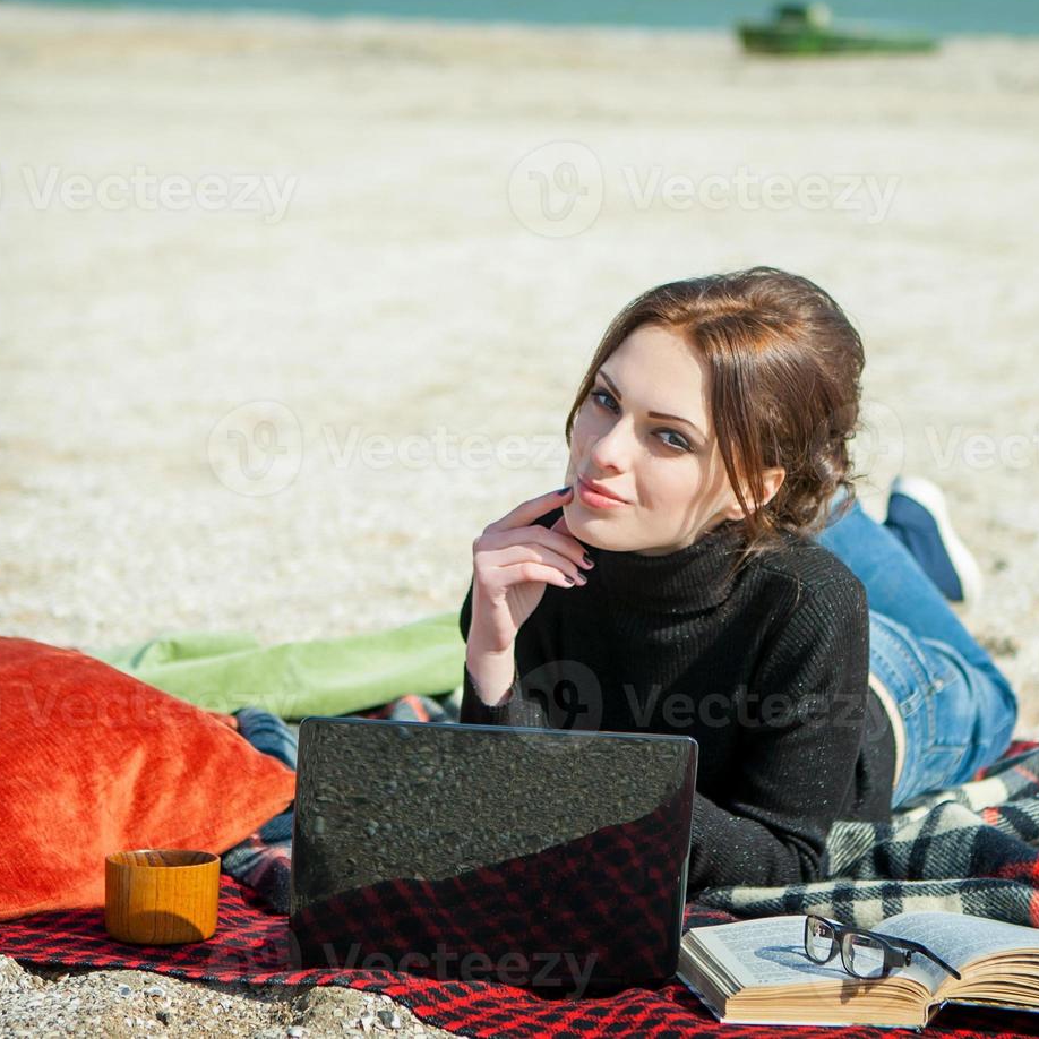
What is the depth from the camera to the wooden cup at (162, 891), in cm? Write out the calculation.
Edges: (105, 897), (219, 897)
Actual size parallel to the image plane ~ 20.6 cm
Apparent size = 219 - 105 = 114 px
Focal length ~ 1570 px
Depth = focal length * actual size / apparent size = 1570 * 20.6 / 114 = 283.7 cm
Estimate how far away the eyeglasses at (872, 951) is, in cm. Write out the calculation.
Edges: (803, 934), (960, 976)
Actual size parallel to the image plane ~ 27.8 cm
Apparent size = sqrt((960 - 803)**2 + (976 - 934)**2) = 163 px
Depth = focal length * actual size / apparent size = 1570 * 27.8 / 163 = 267.8 cm
